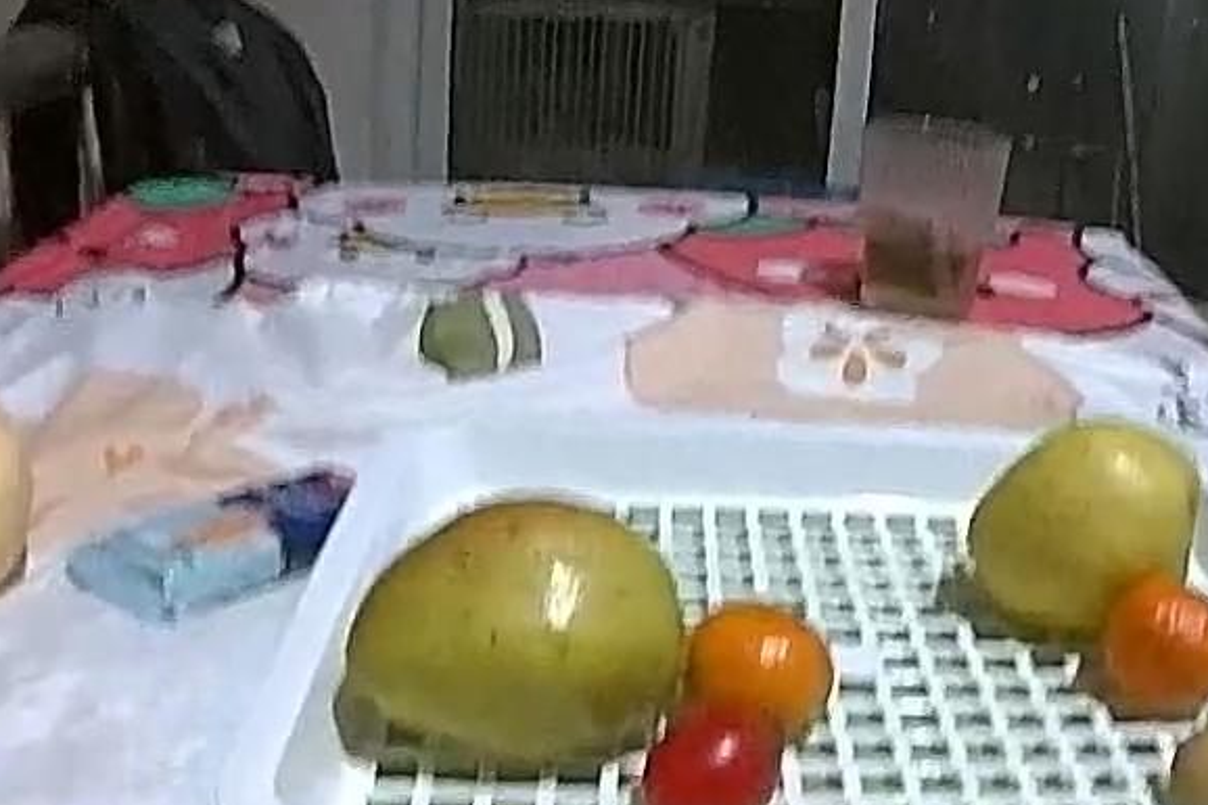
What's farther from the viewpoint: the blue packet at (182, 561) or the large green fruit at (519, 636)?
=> I think the blue packet.
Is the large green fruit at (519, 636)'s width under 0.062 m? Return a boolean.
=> False
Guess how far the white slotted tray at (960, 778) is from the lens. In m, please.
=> About 0.335 m from the camera.
